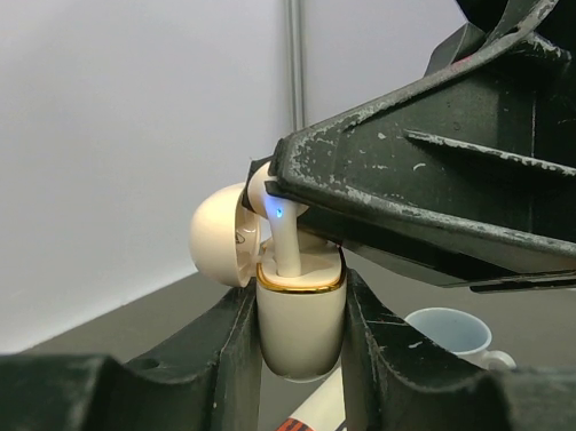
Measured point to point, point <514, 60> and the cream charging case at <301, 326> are 9.4 centimeters apart.
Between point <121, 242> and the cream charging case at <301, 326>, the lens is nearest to the cream charging case at <301, 326>.
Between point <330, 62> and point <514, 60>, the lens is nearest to point <514, 60>.
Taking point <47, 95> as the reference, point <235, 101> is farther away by 26.9 centimeters.
